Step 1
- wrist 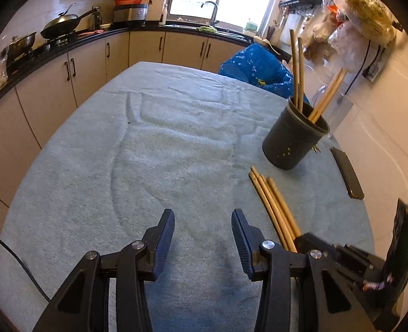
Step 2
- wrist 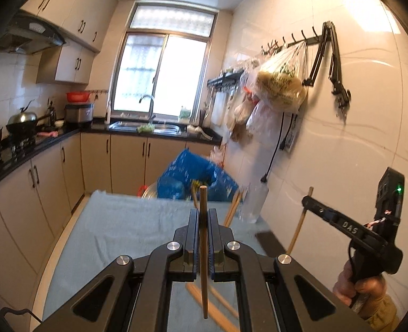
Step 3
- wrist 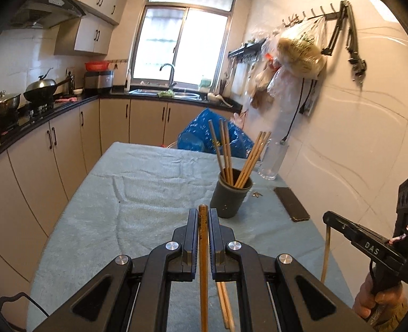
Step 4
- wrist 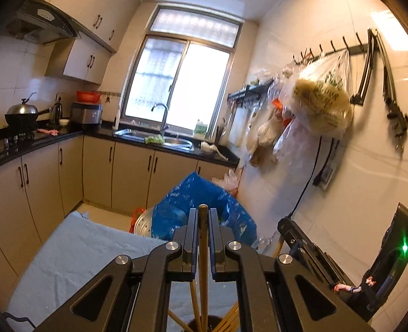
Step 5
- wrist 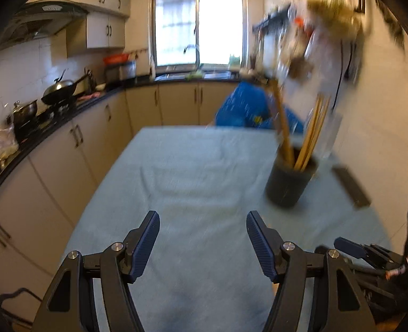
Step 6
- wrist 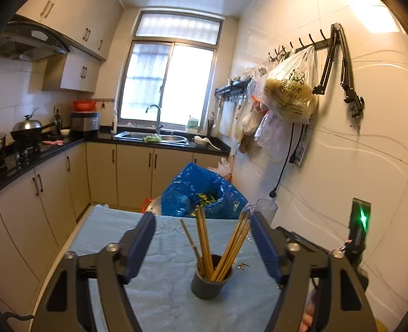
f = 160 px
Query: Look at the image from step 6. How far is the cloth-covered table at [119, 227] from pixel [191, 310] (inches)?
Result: 14.0 inches
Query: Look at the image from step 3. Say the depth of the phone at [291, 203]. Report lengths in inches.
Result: 18.9 inches
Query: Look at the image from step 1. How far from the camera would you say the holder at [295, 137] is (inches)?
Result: 8.2 inches
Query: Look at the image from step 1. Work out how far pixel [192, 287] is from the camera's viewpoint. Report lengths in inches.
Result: 4.9 inches
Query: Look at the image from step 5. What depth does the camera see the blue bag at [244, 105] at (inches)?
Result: 30.1 inches
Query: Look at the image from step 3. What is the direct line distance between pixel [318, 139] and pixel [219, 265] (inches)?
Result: 28.4 inches
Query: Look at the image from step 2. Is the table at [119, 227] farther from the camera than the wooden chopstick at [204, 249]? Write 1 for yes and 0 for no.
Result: 1
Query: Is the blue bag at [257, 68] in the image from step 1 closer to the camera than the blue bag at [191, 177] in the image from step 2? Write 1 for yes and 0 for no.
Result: 1
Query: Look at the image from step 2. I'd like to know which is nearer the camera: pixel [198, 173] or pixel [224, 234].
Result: pixel [224, 234]
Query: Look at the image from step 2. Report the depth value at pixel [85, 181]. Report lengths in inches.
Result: 56.8 inches
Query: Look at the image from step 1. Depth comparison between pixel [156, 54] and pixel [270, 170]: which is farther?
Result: pixel [156, 54]
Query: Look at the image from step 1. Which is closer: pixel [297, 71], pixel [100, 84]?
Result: pixel [297, 71]
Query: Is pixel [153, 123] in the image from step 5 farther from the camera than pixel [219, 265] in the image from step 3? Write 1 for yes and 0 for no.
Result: 1
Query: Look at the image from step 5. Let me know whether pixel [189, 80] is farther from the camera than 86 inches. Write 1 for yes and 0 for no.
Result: 0
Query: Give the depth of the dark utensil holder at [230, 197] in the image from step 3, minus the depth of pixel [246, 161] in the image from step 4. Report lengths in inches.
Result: -35.1 inches
